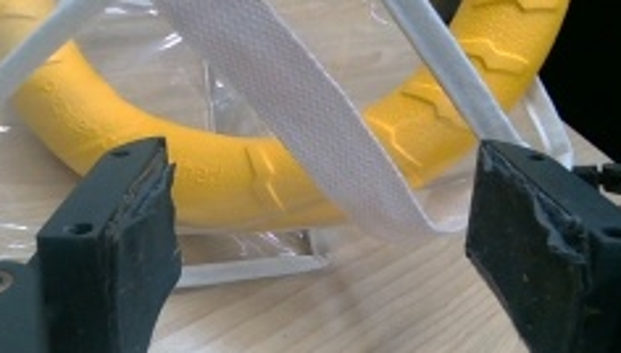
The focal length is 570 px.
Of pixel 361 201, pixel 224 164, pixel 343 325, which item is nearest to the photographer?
pixel 361 201

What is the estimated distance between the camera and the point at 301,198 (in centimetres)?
22.3

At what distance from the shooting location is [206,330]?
0.243 m

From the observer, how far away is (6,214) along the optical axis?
24.4 cm

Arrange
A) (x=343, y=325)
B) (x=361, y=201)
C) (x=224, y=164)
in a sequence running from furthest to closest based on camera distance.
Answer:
(x=343, y=325)
(x=224, y=164)
(x=361, y=201)

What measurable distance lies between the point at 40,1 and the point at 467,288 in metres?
0.268

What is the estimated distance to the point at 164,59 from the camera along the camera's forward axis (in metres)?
0.378

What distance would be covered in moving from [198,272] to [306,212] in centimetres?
6.9

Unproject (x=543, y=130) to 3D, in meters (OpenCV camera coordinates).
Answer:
(0.098, -0.019, 0.246)

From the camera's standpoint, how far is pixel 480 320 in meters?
0.319

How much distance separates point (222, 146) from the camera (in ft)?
0.746

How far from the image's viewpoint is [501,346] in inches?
12.22

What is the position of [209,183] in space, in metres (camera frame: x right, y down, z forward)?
(-0.040, 0.003, 0.222)

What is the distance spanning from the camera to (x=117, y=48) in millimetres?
364

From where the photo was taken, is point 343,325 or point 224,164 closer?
point 224,164

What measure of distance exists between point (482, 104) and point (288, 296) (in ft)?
0.473

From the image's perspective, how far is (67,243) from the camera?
7.3cm

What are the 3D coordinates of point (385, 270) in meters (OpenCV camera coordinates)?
(0.041, 0.052, 0.317)

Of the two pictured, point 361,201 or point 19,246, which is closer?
point 361,201

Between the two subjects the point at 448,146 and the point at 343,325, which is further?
the point at 343,325

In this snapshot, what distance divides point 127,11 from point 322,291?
0.814 feet

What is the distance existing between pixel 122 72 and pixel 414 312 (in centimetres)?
22.3

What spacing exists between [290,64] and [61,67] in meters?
0.121
